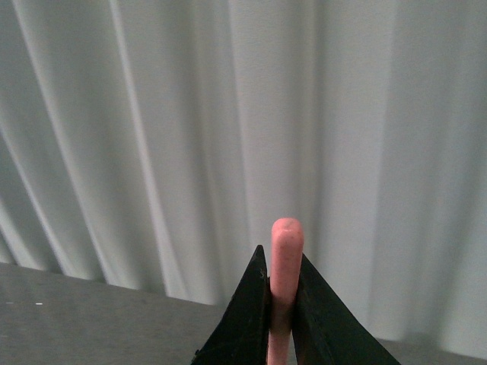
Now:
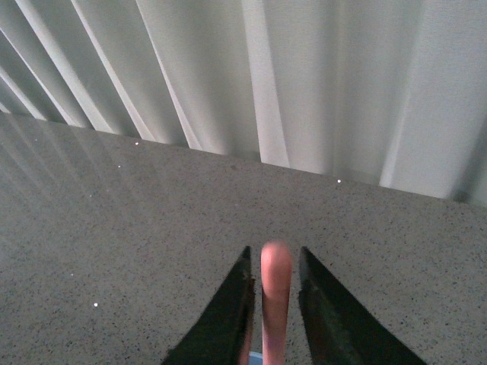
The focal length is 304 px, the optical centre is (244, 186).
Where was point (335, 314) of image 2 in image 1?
on the gripper
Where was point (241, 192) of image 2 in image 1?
[145, 323]
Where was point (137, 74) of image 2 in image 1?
[68, 224]
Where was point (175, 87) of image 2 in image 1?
[98, 237]
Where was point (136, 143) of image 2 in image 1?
[57, 275]
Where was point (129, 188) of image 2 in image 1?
[43, 323]
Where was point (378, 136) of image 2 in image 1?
hidden
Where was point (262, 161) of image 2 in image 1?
[167, 295]
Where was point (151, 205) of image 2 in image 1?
[62, 339]
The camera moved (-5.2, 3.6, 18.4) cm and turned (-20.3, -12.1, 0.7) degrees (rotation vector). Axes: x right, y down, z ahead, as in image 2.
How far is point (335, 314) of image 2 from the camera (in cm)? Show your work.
Match in image 1: it moves with the camera, so can't triangulate
Depth by eye ≈ 6.8 cm
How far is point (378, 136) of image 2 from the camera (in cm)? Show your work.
Match in image 1: hidden, so can't triangulate
Depth by eye ≈ 41.9 cm
